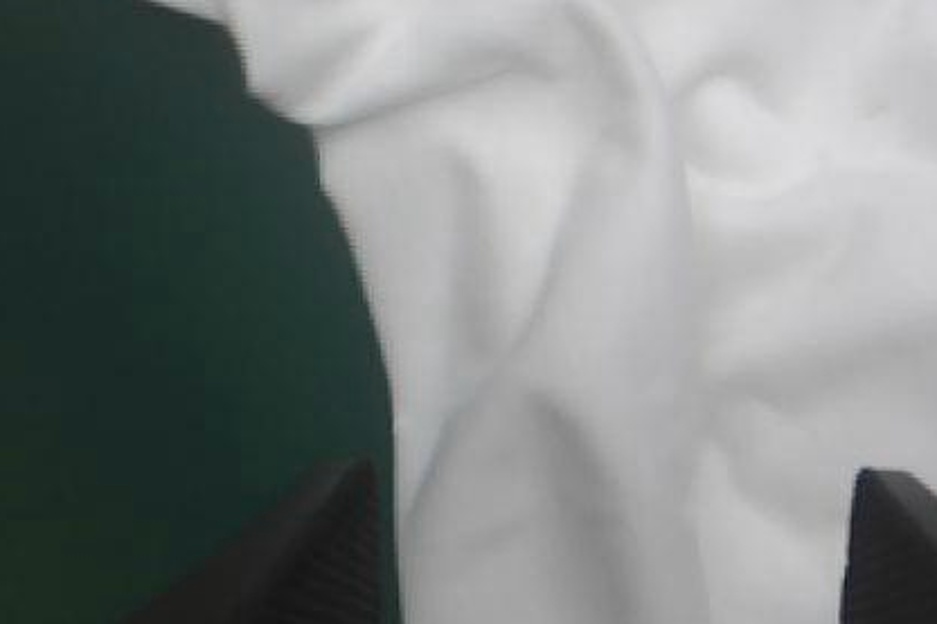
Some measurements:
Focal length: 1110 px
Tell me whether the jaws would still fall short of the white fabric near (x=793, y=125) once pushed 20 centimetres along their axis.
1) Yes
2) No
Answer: 2
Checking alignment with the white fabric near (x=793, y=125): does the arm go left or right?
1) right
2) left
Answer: 1
